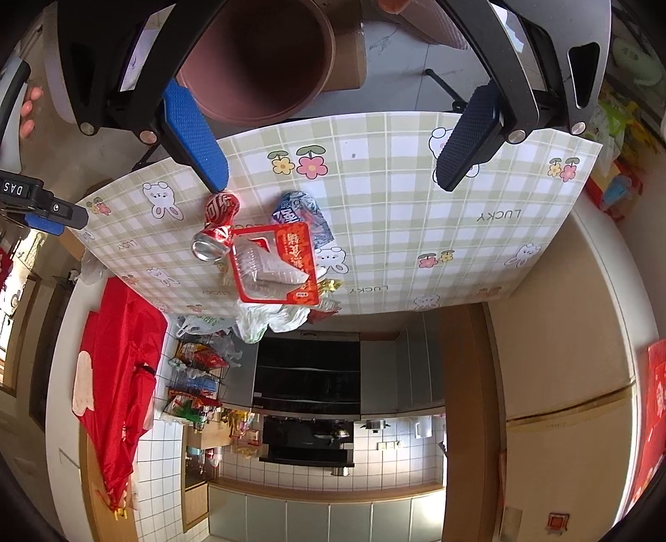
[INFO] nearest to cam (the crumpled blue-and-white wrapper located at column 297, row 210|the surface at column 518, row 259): The crumpled blue-and-white wrapper located at column 297, row 210
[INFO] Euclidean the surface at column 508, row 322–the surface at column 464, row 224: 0.486 m
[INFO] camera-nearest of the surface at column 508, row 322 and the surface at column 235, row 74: The surface at column 235, row 74
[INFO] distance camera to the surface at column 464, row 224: 0.411 m
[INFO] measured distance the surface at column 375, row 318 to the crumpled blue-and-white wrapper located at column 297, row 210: 1.755 m
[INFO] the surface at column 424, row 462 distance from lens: 1.991 m
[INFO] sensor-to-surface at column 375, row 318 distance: 2.000 m
